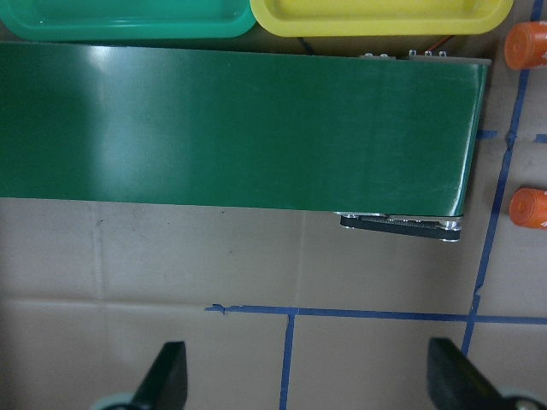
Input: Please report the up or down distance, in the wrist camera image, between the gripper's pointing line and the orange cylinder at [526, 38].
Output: Up: 205 millimeters
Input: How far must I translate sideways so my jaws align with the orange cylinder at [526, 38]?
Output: Right: 241 millimeters
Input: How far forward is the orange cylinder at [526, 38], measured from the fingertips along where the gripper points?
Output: 254 millimeters
